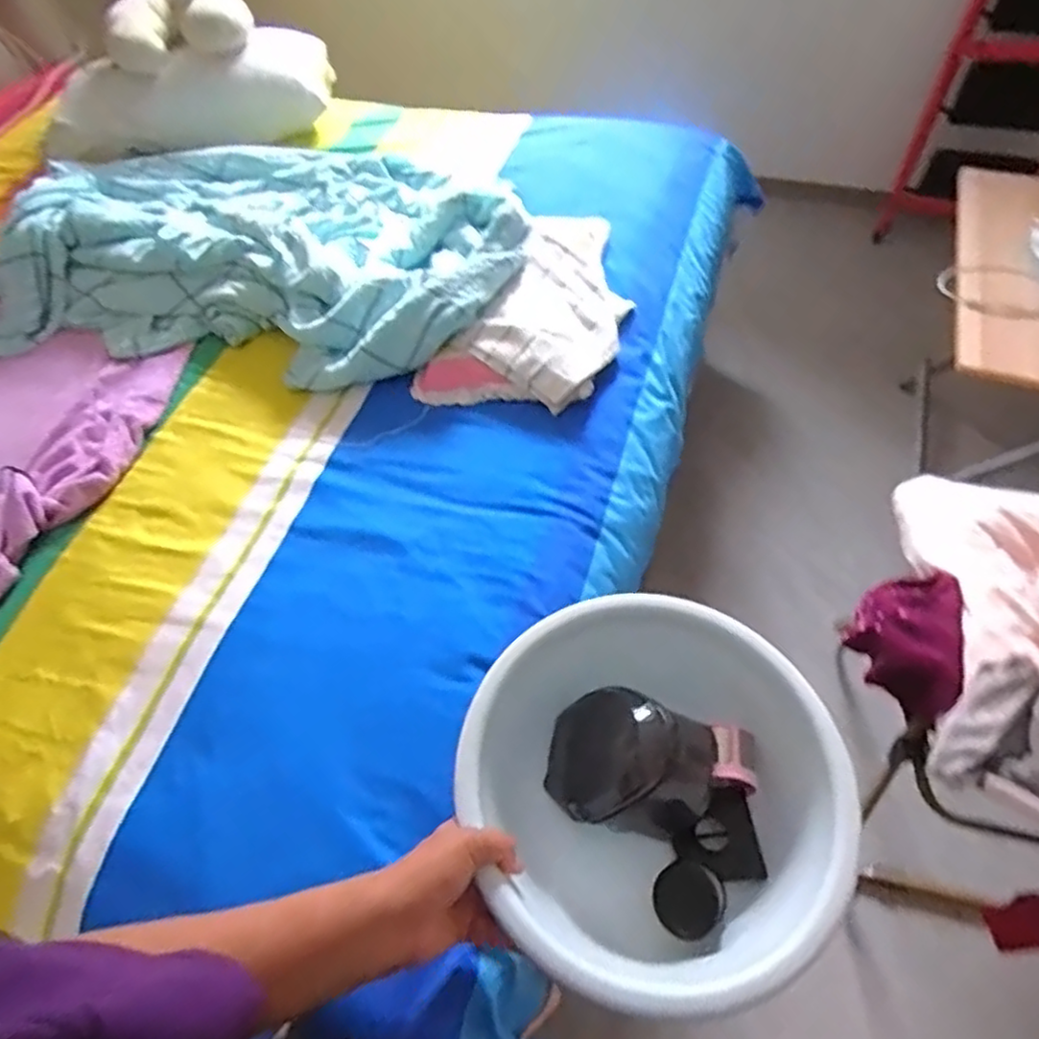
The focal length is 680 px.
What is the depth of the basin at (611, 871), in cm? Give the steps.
Endpoints: (662, 595), (662, 1019)
Physical size ≈ 34.6 cm
Size in the image = 1019 - 595 = 424 px
Distance from the camera = focal length × physical size / size in the image = 680 × 34.6 / 424 = 55.5 cm
